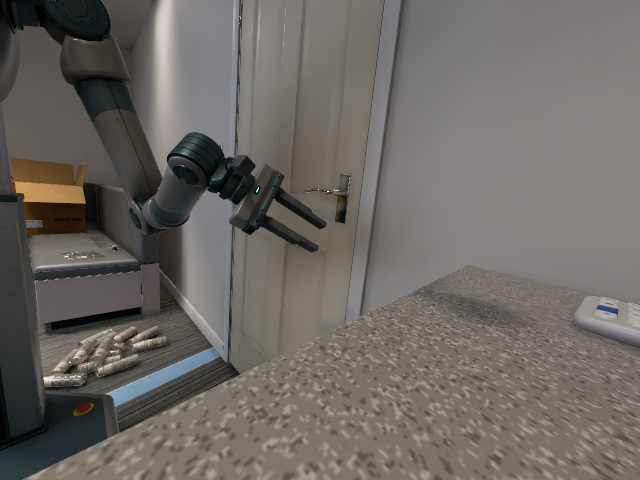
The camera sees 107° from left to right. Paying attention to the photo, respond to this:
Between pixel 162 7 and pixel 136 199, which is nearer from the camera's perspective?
pixel 136 199

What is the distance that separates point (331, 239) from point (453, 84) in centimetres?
49.2

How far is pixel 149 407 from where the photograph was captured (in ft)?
3.519

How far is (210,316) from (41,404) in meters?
0.883

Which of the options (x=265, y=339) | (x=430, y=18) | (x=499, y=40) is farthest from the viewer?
(x=265, y=339)

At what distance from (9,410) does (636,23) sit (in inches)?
59.94

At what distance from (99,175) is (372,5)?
3795mm

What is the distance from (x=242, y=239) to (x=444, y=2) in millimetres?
1085

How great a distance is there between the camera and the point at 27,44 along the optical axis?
8.064ft

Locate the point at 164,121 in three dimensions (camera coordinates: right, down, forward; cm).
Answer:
(-137.9, -105.1, 210.5)

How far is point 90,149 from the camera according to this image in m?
2.918

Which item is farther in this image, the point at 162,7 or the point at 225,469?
the point at 162,7

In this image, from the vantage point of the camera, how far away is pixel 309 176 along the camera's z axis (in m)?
0.839

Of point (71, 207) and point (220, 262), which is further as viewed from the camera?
point (71, 207)

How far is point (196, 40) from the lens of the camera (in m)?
1.487

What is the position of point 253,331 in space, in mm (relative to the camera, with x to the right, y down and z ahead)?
(-332, 457, 1184)

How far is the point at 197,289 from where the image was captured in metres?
1.725

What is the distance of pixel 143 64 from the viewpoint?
257.3 cm

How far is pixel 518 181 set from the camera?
1.437ft

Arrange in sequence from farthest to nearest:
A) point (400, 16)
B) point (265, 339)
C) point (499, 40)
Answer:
point (265, 339) > point (400, 16) > point (499, 40)

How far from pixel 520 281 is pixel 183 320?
80.18 inches

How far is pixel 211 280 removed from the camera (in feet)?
5.003

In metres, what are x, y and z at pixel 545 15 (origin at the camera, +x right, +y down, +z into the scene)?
(0.382, -0.380, 0.402)
